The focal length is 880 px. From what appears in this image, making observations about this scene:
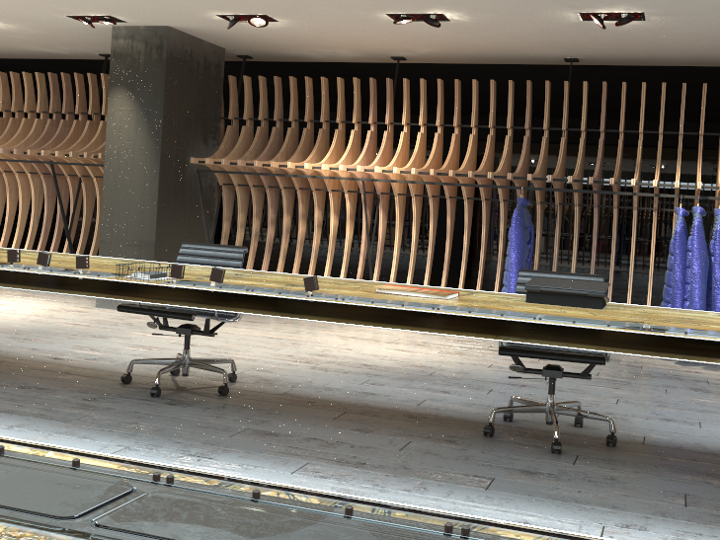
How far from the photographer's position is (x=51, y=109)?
10.5 metres

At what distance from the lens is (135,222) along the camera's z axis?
862cm

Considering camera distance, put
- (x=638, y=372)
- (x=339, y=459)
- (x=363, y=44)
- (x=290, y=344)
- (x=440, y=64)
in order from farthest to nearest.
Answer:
1. (x=440, y=64)
2. (x=363, y=44)
3. (x=290, y=344)
4. (x=638, y=372)
5. (x=339, y=459)

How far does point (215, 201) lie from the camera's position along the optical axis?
956 centimetres

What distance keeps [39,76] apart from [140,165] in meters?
2.84

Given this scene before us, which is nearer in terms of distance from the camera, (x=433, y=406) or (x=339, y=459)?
(x=339, y=459)

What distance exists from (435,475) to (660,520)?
3.13 feet

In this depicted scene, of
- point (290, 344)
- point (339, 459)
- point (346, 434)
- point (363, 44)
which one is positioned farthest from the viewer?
point (363, 44)

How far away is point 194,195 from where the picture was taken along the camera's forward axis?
30.0ft

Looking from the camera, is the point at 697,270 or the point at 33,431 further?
the point at 697,270

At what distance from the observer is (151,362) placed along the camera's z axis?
17.7 ft

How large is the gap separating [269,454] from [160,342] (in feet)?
10.3

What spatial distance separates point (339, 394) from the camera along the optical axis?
17.7 ft

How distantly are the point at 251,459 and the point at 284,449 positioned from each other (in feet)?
0.74

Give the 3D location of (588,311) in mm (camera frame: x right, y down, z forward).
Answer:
(1008, 183, 3837)

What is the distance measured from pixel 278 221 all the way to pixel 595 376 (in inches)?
442

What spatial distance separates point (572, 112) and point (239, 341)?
8.41 meters

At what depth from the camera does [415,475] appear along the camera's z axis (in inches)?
151

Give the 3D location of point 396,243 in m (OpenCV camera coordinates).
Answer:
(0.38, -0.28, 9.07)

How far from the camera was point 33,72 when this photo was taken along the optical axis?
13.6 m

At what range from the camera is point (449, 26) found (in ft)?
24.6

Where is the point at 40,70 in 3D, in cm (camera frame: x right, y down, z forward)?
(-479, -300, 1327)

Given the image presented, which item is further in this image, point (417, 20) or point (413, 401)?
point (417, 20)
